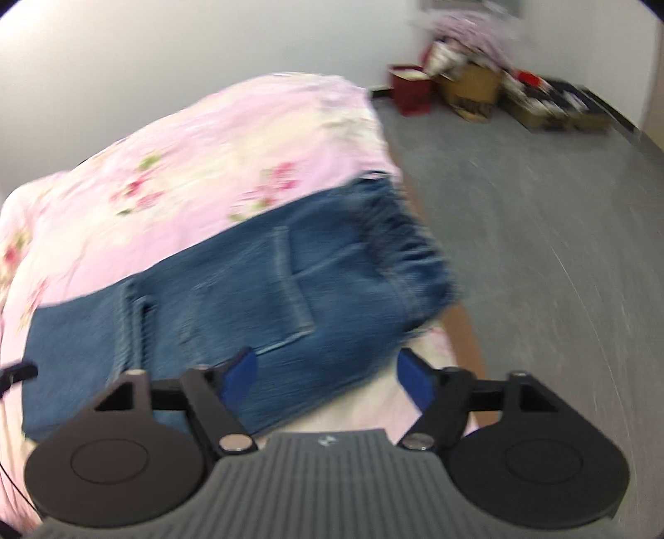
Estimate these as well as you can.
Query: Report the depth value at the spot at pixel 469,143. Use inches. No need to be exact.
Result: About 55in from the camera.
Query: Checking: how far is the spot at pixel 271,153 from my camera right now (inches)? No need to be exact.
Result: Close to 18in.
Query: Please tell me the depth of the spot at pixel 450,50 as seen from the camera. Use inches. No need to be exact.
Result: It's about 50in away.
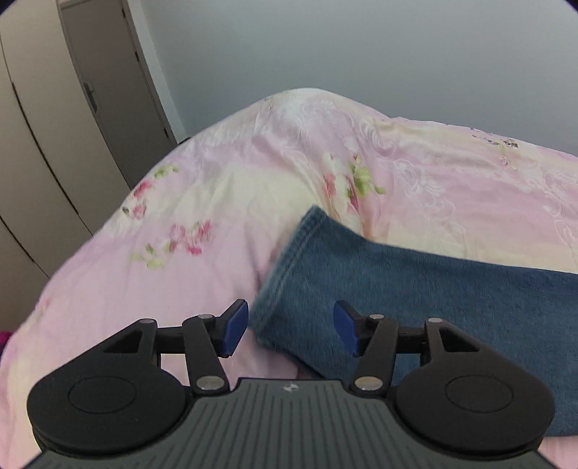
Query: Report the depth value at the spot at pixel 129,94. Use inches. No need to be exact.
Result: About 71in from the camera.
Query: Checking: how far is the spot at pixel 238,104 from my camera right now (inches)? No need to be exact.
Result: Close to 76in.
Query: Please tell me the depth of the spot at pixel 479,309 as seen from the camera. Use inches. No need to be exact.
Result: It's about 10in away.
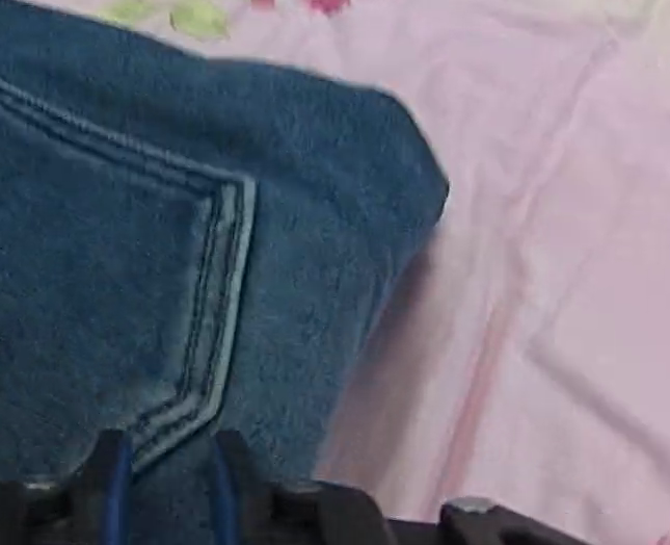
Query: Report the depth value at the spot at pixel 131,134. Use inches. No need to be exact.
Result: About 9in from the camera.
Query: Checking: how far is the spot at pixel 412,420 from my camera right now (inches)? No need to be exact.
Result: Close to 9in.
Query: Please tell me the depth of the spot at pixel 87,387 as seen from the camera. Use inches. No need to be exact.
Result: It's about 7in away.
